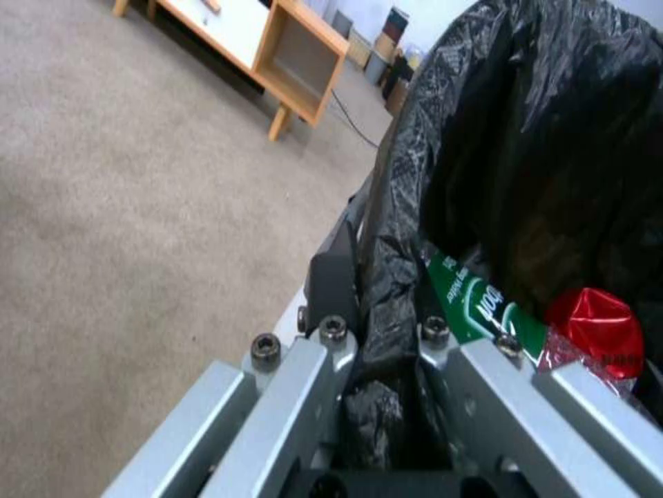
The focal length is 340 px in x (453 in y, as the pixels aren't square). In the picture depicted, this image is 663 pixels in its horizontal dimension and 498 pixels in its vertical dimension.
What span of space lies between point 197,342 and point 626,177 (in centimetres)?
68.7

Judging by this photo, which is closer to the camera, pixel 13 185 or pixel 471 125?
pixel 471 125

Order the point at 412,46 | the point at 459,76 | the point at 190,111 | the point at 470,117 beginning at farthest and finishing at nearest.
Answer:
the point at 412,46
the point at 190,111
the point at 470,117
the point at 459,76

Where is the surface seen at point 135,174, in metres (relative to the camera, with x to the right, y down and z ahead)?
(-0.510, -0.139, 0.864)

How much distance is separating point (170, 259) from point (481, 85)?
76.3 centimetres

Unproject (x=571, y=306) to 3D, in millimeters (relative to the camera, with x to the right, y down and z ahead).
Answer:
(157, 29, 218)

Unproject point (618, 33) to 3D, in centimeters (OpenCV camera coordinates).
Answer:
(12.8, -7.1, 14.8)

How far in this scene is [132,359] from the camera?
1.945 feet

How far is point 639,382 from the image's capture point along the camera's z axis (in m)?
0.201

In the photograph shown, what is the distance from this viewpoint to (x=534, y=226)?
207 mm

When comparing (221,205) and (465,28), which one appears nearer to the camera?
(465,28)

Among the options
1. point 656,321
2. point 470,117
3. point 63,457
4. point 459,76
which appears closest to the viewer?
point 459,76

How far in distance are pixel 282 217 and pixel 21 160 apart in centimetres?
65.8

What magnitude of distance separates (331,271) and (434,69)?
0.071m

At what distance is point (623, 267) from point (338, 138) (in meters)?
1.800

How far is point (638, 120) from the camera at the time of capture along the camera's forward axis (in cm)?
16.8

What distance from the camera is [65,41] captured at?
1037 mm

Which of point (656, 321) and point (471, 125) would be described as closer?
point (471, 125)

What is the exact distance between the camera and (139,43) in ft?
4.233

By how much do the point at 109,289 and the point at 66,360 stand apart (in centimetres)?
13.2

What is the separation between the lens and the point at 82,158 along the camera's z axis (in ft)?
2.620

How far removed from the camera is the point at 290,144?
1.511 meters

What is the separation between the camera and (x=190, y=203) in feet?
3.008
